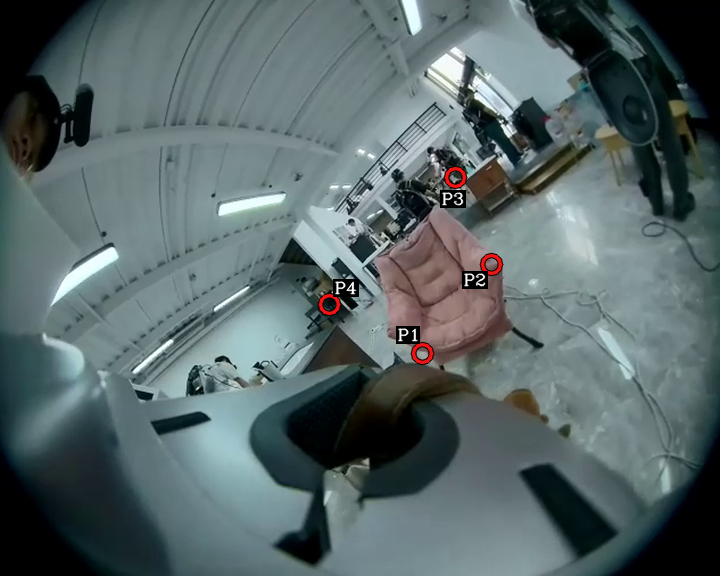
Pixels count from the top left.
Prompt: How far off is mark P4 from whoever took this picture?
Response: 178.3 inches

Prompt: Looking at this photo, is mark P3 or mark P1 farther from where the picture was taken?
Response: mark P3

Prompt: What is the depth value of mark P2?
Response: 22.3 inches

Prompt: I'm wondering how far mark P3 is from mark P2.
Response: 166.0 inches

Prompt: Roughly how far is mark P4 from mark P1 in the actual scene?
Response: 136.1 inches

